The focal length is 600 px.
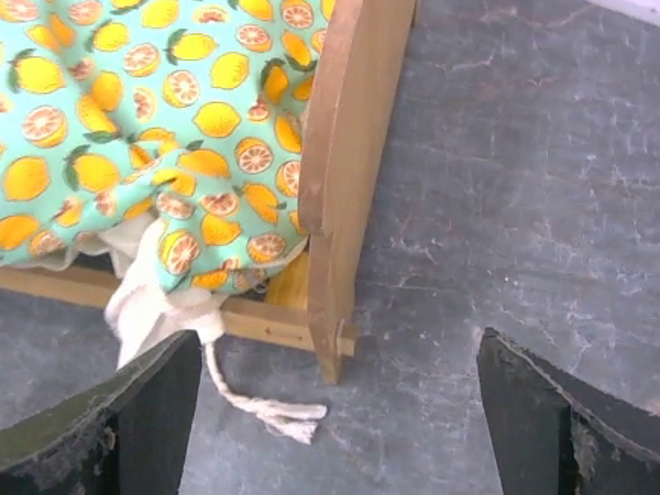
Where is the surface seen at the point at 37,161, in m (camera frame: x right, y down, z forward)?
(-0.147, -0.043, 0.303)

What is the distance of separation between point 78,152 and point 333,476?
250 millimetres

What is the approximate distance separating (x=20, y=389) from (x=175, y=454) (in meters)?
0.35

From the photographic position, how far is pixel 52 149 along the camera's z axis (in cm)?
30.4

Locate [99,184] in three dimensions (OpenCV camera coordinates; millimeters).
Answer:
(-118, -32, 308)

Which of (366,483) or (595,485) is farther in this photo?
(366,483)

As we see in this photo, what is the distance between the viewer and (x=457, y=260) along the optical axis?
0.44 meters

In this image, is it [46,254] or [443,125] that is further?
[443,125]

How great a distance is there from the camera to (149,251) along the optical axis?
0.950 ft

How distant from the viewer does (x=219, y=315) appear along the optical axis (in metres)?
0.32

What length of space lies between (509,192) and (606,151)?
9.2 centimetres

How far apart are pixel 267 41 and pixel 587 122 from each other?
11.52 inches

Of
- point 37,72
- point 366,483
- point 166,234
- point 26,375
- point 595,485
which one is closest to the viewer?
point 595,485

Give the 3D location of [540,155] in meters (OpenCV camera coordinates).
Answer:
(0.171, -0.074, 0.478)

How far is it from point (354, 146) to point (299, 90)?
0.389 feet

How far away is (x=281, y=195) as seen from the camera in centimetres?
33.1

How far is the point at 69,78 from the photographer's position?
313mm

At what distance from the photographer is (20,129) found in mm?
302

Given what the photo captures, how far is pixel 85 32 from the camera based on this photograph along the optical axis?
13.48 inches

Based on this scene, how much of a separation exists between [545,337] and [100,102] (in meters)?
0.33

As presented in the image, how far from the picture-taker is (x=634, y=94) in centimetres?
50.1

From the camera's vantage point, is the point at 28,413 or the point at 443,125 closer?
the point at 28,413

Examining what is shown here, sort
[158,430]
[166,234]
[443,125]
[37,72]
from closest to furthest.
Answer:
1. [158,430]
2. [166,234]
3. [37,72]
4. [443,125]
